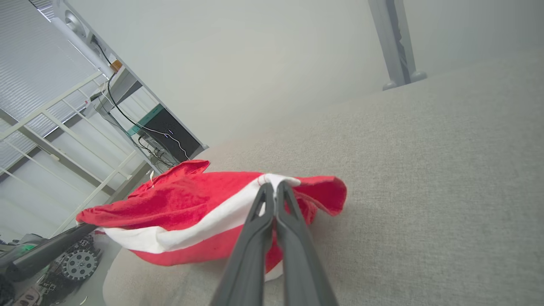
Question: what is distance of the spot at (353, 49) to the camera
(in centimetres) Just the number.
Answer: 57.5

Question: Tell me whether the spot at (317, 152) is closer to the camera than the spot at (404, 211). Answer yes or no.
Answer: no

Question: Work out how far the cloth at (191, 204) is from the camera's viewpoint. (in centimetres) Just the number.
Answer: 23.1

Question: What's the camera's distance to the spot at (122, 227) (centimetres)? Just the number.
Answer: 20.5

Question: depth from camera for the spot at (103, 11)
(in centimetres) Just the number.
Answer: 77.9

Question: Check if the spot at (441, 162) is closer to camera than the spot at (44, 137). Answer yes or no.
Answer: yes

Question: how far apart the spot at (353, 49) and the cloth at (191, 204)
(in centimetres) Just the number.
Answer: 58.2

